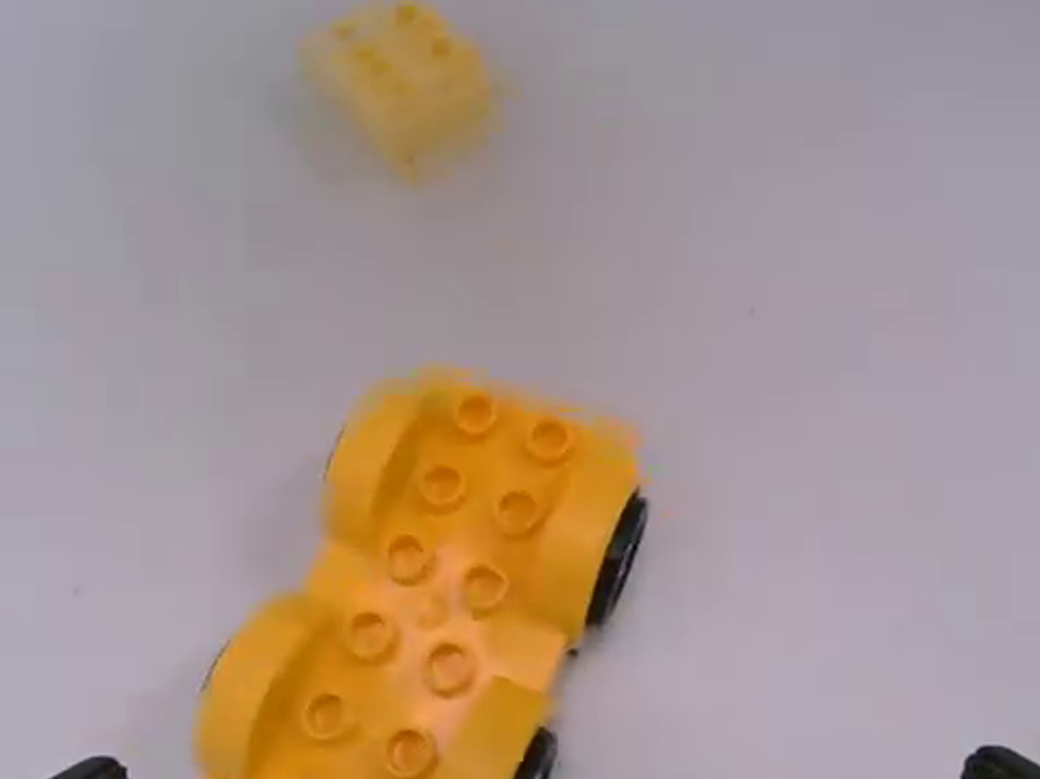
Operator: How much jaw opening does the pale block at pixel x=404, y=81 require?
Options: 1.8 in | 1.0 in
Robot: 1.8 in
Operator: Which of the studs at pixel x=450, y=668 and the pale block at pixel x=404, y=81 is at the front, depth-wise?
Options: the pale block | the studs
Robot: the studs
Operator: Taking depth into account, what's the distance between the pale block at pixel x=404, y=81 and the studs at pixel x=450, y=668?
Options: 5.8 in | 2.7 in
Robot: 5.8 in
